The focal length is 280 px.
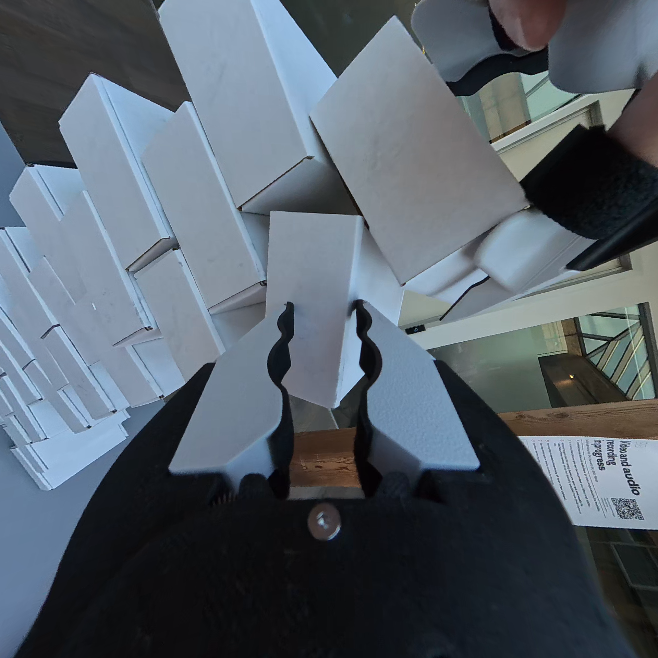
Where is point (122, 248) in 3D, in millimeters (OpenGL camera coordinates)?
(-143, 56, -191)

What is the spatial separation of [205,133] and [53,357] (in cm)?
32.4

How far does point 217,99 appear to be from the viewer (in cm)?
14.2

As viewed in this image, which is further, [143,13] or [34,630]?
[143,13]

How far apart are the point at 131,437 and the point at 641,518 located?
129.4cm

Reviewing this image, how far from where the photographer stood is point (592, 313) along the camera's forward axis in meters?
1.770

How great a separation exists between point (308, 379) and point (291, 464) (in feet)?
4.080

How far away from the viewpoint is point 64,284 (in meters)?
0.251

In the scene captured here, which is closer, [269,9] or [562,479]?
[269,9]

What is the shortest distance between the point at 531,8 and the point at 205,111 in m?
0.144

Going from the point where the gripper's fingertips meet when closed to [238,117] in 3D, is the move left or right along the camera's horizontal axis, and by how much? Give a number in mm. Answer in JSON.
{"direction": "left", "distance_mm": 45}

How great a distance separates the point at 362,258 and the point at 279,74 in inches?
3.58

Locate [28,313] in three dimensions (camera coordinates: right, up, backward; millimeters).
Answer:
(-324, 16, -298)

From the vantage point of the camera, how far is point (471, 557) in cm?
4.6

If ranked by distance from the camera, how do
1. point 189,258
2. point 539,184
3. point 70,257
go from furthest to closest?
point 70,257 → point 189,258 → point 539,184

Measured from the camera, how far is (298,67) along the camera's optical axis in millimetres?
144

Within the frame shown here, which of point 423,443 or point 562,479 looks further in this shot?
point 562,479

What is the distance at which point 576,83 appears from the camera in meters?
0.094

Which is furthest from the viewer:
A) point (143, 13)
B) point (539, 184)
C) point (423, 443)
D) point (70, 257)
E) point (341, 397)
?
point (143, 13)

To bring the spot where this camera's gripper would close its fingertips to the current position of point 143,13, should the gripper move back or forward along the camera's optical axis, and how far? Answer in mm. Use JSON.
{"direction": "forward", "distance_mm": 1961}

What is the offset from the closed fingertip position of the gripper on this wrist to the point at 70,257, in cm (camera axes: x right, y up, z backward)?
(-21.5, 4.7, -7.7)

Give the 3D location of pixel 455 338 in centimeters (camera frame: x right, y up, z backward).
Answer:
(95.3, -7.1, -207.8)

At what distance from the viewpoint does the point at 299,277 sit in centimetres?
14.7

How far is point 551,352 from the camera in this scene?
1948 millimetres

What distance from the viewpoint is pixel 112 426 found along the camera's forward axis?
0.596 metres

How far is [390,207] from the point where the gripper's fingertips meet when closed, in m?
0.059

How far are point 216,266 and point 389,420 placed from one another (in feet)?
0.471
